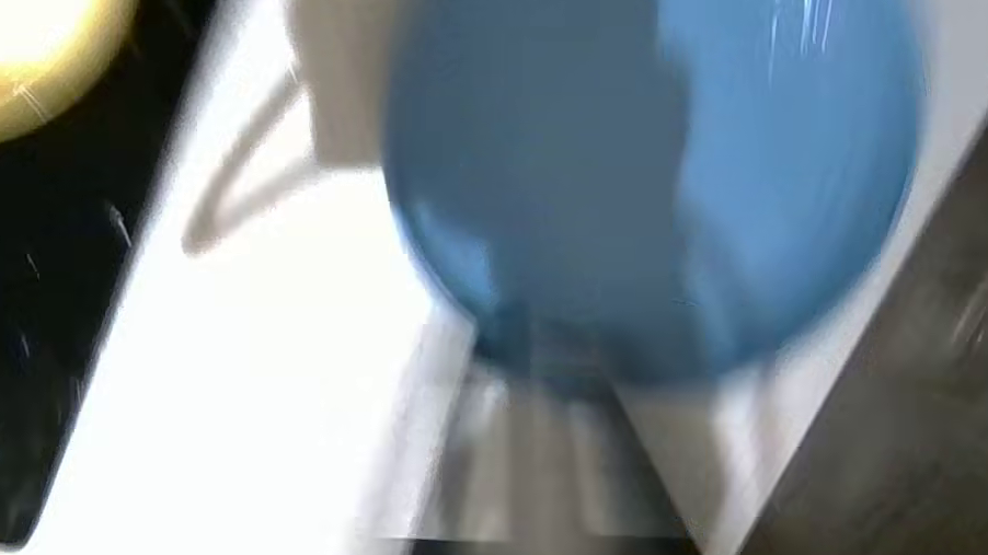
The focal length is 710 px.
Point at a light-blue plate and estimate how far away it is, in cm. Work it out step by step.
Position in the image: (657, 105)
Opposite edges: (385, 170), (912, 170)
Size in pixels = 912 - 385 = 527 px
Actual size ≈ 20.1 cm
Depth = focal length * actual size / size in pixels = 710 * 20.1 / 527 = 27.1 cm
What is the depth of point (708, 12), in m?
0.254
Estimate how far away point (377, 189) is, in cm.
25.4
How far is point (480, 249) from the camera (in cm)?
26.5
